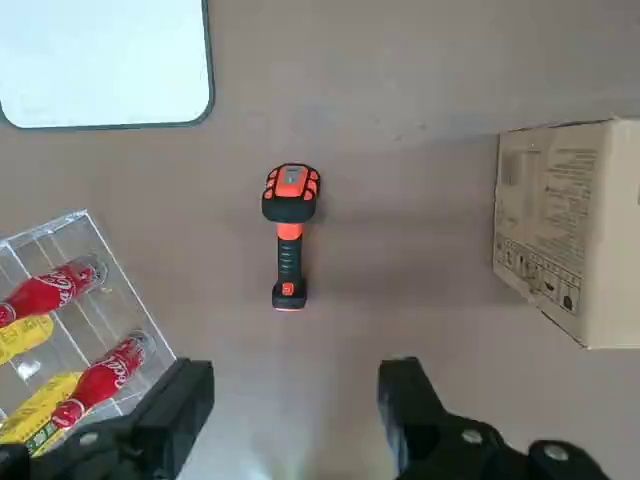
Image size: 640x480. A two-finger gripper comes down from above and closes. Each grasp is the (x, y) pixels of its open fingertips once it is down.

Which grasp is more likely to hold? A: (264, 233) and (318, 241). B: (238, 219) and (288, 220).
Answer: A

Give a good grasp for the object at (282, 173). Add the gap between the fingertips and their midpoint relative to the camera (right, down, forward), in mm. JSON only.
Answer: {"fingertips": [[273, 236], [310, 239]], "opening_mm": 50, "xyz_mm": [-42, -8, 522]}

